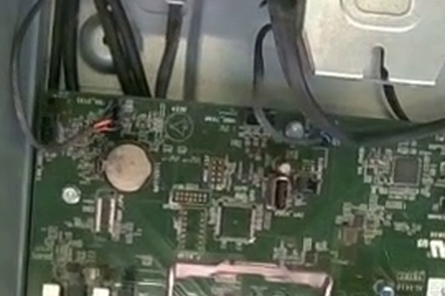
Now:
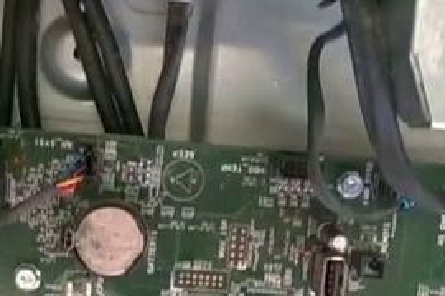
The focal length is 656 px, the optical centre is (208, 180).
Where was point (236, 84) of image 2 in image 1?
[216, 62]
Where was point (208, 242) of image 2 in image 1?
[196, 170]
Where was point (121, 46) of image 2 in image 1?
[135, 35]
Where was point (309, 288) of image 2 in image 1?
[266, 203]
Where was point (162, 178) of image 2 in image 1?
[164, 125]
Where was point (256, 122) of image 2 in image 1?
[230, 88]
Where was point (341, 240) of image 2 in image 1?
[286, 167]
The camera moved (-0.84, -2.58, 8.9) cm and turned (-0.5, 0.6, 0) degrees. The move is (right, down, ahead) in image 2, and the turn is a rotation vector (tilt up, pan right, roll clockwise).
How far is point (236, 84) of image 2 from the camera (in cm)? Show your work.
In image 1: (216, 62)
Lens distortion: small
With the camera's turn undone = (216, 62) rotated by (0.5, -0.6, 0) degrees = (209, 56)
Disparity in y = 56 - 84 = -28 px
Pixels from centre = 56 - 180 = -124 px
Depth = (focal length · move down - pixels from centre · move ahead) / disparity = (656 · (-2.58) - (-124) · 8.9) / (-28) = (-1692.48 - (-1103.6)) / (-28) = -588.88 / (-28) = 21.0 cm
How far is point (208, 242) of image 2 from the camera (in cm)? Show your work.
In image 1: (196, 170)
Lens distortion: small
With the camera's turn undone = (196, 170) rotated by (0.5, -0.6, 0) degrees = (189, 164)
Disparity in y = 164 - 242 = -78 px
Pixels from centre = 164 - 180 = -16 px
Depth = (focal length · move down - pixels from centre · move ahead) / disparity = (656 · (-2.58) - (-16) · 8.9) / (-78) = (-1692.48 - (-142.4)) / (-78) = -1550.08 / (-78) = 19.9 cm
